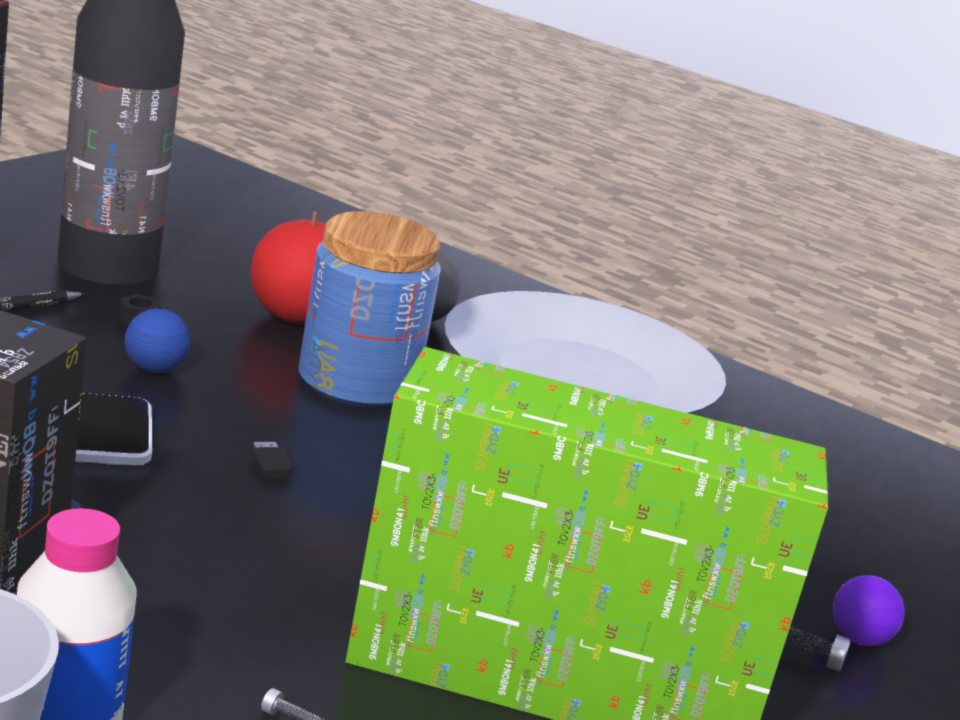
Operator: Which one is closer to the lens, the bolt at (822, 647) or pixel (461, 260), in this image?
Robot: The bolt at (822, 647).
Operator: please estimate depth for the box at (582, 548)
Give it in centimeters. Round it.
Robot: 73cm.
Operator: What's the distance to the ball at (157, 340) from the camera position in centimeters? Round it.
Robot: 100cm.
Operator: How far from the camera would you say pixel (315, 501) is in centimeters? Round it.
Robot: 92cm.
